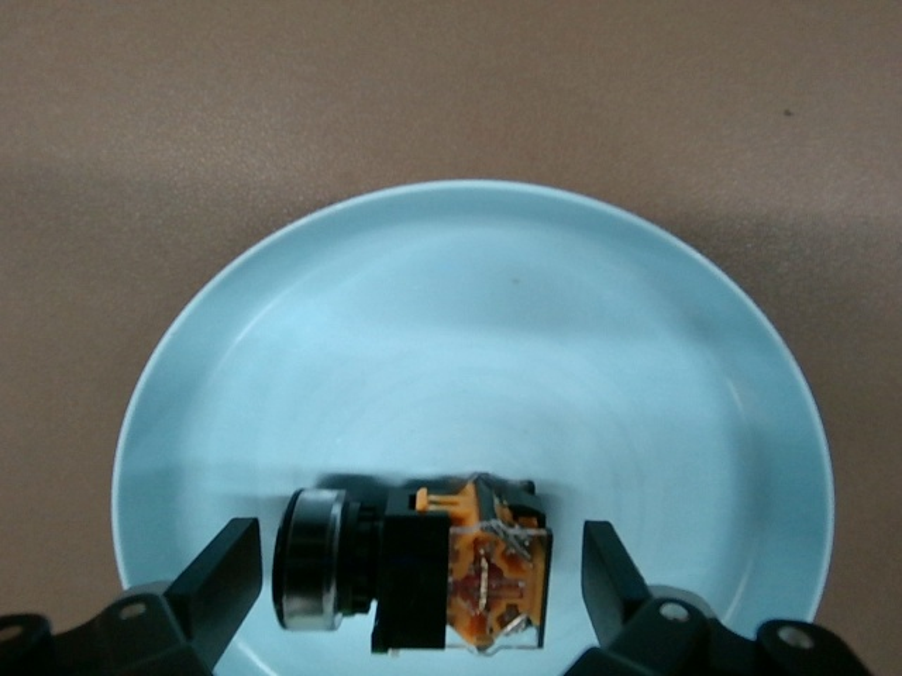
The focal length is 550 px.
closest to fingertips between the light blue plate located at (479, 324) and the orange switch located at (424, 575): orange switch
